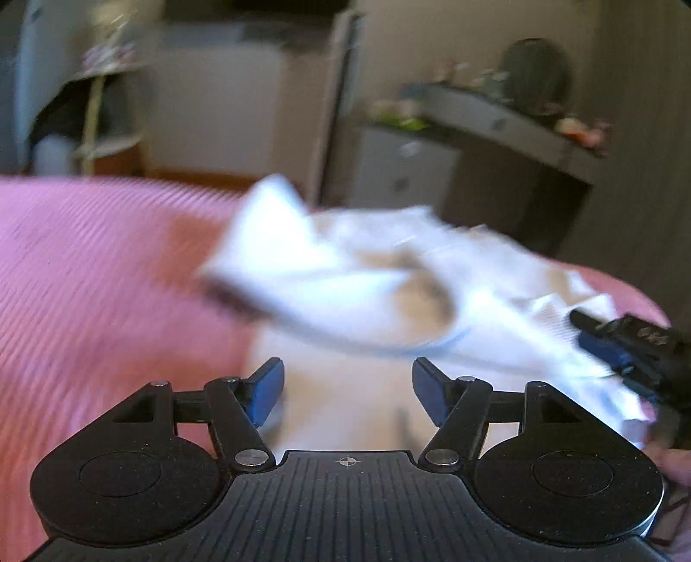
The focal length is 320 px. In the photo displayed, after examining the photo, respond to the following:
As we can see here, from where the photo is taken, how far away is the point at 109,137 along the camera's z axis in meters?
1.30

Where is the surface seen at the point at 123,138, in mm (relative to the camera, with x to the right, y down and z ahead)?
(-1220, -809, 1323)

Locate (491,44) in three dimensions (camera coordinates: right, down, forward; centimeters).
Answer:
(70.0, -116.4, 112.0)

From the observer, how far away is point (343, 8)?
1.08m

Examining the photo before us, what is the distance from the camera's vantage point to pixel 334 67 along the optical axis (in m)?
1.11

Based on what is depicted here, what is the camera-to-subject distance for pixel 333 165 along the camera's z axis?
1371 mm

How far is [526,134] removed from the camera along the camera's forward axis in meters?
1.08

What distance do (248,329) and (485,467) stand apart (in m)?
0.20

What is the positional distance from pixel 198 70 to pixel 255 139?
0.52m

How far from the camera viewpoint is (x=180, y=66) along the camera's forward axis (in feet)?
4.05

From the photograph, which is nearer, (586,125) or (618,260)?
(618,260)

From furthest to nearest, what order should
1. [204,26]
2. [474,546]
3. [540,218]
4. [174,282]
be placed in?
[540,218]
[204,26]
[174,282]
[474,546]

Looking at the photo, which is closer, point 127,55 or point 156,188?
point 156,188

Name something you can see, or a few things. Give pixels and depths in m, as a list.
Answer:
- pink ribbed bedspread (99, 277): 0.229 m

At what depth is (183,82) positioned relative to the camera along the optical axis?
1.29m

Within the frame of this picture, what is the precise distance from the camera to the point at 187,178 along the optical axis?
163.5 centimetres

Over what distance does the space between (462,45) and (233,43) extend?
111.7 cm

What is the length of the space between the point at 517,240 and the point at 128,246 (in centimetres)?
200.8
